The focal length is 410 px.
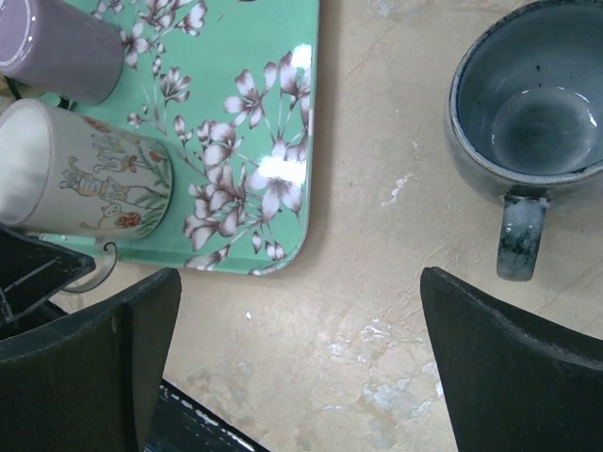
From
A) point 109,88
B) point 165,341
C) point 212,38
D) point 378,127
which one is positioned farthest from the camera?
point 109,88

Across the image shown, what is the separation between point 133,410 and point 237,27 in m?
0.333

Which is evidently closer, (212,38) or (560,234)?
(560,234)

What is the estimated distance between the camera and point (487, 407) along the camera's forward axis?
0.095m

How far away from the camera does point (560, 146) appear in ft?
0.770

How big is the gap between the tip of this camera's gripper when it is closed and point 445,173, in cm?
16.5

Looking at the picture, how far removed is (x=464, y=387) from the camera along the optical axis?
0.109 m

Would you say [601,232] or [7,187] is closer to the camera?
[601,232]

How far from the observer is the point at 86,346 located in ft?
0.280

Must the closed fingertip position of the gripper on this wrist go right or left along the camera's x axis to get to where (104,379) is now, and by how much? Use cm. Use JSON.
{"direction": "left", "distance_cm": 4.5}

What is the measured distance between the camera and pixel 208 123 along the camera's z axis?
1.205 ft

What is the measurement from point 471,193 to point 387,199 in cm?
5.6

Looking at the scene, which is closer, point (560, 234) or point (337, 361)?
point (560, 234)

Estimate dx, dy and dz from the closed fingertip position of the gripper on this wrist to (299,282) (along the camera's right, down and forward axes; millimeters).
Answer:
(-1, 27, 173)

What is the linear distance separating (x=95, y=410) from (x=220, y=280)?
0.272 meters

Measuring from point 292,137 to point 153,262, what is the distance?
0.568 feet

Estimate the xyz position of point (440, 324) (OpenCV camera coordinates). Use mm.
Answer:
(44, 31, 128)

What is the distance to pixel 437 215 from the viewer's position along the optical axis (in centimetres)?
27.4

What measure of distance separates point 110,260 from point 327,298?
22.2 cm

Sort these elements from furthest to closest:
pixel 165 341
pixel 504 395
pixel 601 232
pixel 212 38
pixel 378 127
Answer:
pixel 212 38, pixel 378 127, pixel 601 232, pixel 165 341, pixel 504 395

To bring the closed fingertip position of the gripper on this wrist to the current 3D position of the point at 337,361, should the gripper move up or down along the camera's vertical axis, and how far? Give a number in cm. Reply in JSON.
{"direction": "down", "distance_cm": 8.3}

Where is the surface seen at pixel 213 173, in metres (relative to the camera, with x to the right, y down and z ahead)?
(-0.078, -0.046, 0.362)

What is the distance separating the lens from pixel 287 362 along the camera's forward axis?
324 millimetres

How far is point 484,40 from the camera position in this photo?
0.184 m

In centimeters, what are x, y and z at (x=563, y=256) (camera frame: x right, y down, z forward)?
(15.5, 1.8, 23.8)

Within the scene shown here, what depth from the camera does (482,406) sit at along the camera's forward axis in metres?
0.097

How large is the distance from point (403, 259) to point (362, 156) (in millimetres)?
81
